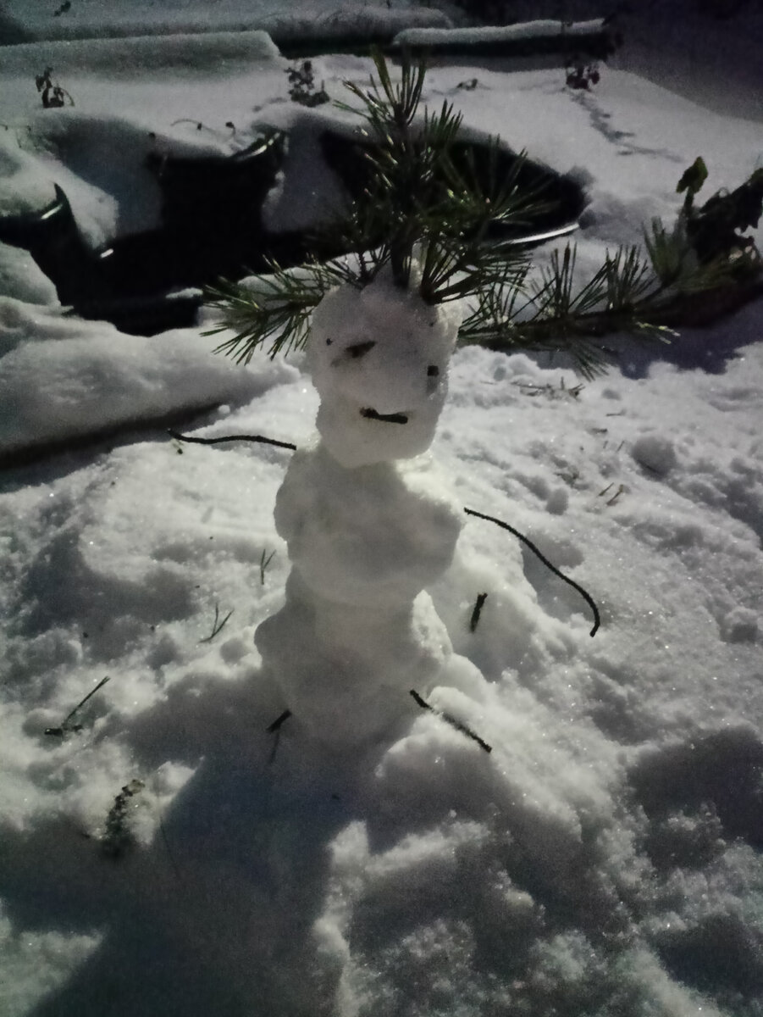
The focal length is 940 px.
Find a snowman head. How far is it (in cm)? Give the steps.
Position in the image: (379, 371)
Edge pixels: (371, 463), (387, 278)
Size in the image = √((387 − 371)² + (463 − 278)²) = 186 px
True size ≈ 10.4 cm
Depth = focal length × true size ÷ size in the image = 940 × 10.4 ÷ 186 = 52.6 cm
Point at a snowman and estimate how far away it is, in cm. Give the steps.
Position in the image: (365, 520)
Edge pixels: (345, 744), (389, 276)
Size in the image = √((389 − 345)² + (744 − 276)²) = 470 px
True size ≈ 29.4 cm
Depth = focal length × true size ÷ size in the image = 940 × 29.4 ÷ 470 = 58.8 cm
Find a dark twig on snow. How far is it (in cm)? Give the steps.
Position in the image: (545, 564)
Edge pixels: (464, 508), (600, 619)
Size in the image = √((600 − 464)² + (619 − 508)²) = 176 px
True size ≈ 12.0 cm
Depth = focal length × true size ÷ size in the image = 940 × 12.0 ÷ 176 = 64.1 cm
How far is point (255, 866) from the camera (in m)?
0.604
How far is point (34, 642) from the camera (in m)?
0.738
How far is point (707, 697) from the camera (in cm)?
73.6
